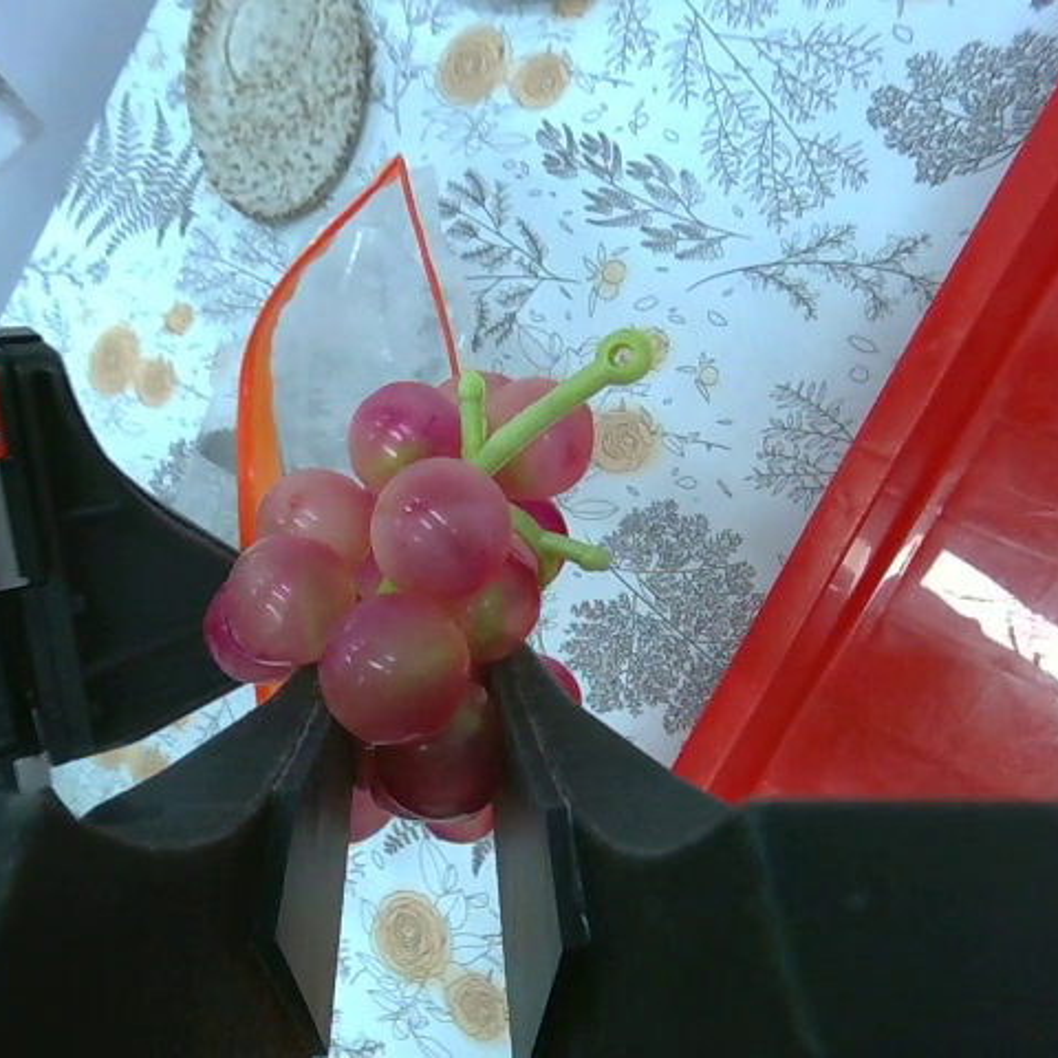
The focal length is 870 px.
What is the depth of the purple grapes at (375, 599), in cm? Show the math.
Real size ≈ 4.3 cm
Endpoints: (236, 563), (526, 639)
Apparent size = √((526 − 236)² + (639 − 563)²) = 300 px
Depth = focal length × real size ÷ apparent size = 870 × 4.3 ÷ 300 = 12.5 cm
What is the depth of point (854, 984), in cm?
3.0
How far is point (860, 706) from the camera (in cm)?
30.6
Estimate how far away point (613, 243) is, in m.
0.373
